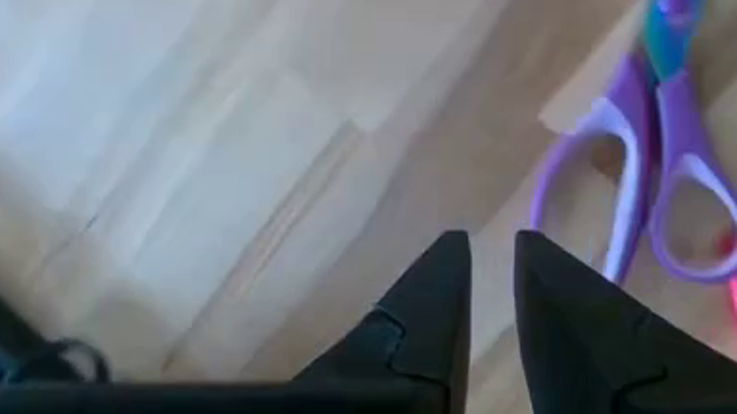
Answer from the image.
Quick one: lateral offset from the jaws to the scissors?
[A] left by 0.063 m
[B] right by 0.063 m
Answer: B
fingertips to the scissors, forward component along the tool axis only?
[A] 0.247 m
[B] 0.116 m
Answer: B
